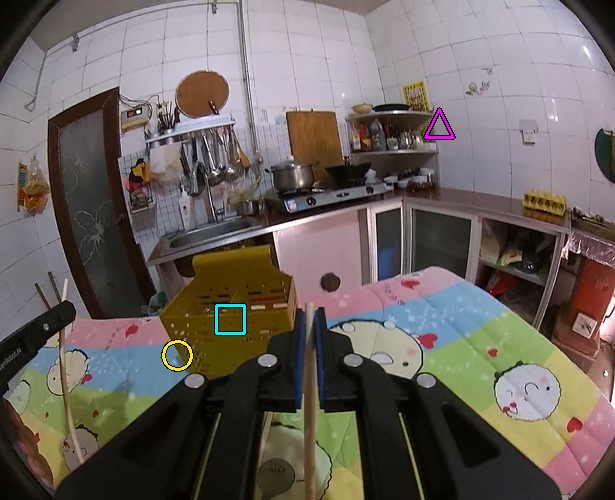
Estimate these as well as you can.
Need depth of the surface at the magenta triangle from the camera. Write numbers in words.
five feet

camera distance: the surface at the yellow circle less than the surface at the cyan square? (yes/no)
no

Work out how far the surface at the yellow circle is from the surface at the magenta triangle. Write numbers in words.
seven feet

